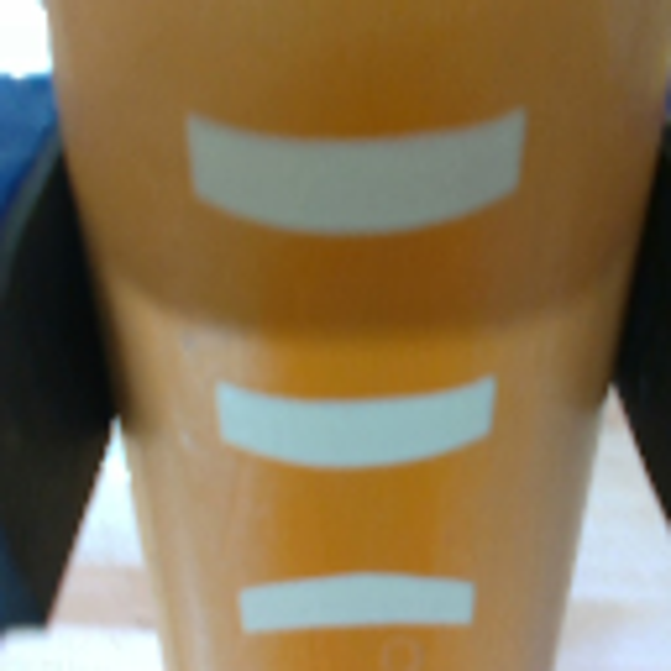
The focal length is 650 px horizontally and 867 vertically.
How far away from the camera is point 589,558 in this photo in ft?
0.899

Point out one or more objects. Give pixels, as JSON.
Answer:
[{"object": "bread", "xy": [353, 343]}]

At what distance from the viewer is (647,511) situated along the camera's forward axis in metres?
0.260

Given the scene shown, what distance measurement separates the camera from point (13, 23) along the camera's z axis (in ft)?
1.015
